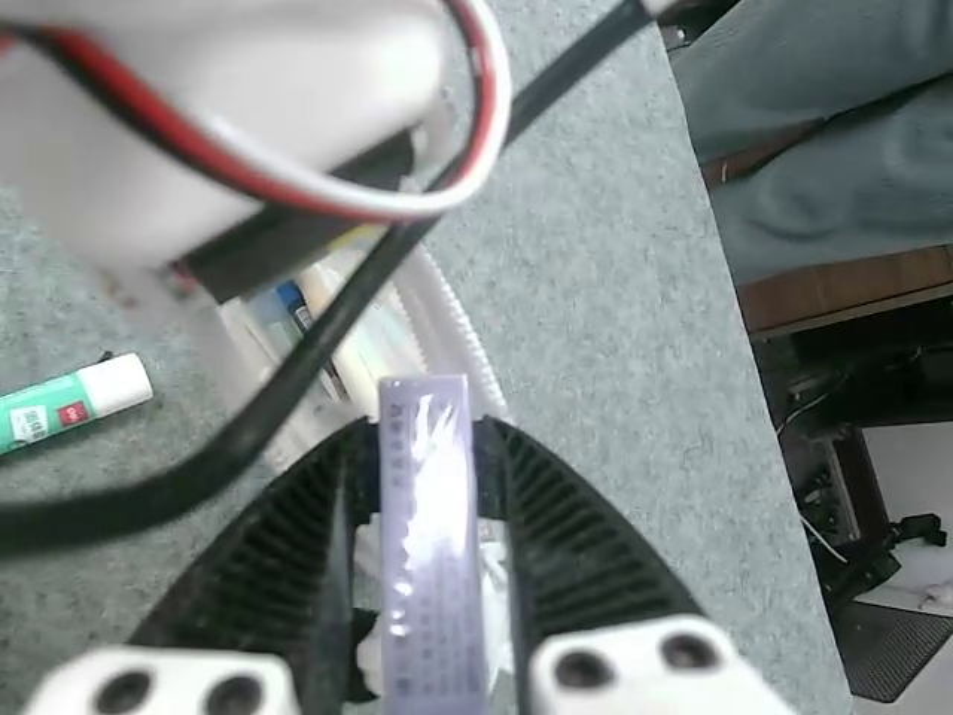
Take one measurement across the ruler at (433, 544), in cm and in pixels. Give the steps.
Physical span ≈ 1.8 cm
Opposite edges: (381, 545), (478, 544)
Apparent span = √((478 - 381)² + (545 - 544)²) = 97 px
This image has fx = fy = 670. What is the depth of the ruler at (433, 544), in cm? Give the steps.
Distance = focal length × physical span / apparent span = 670 × 1.8 / 97 = 12.4 cm
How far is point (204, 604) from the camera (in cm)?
8.7
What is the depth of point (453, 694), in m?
0.118
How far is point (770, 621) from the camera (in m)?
0.422
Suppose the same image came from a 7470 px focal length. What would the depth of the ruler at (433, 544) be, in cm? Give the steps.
Distance = focal length × physical span / apparent span = 7470 × 1.8 / 97 = 138.6 cm
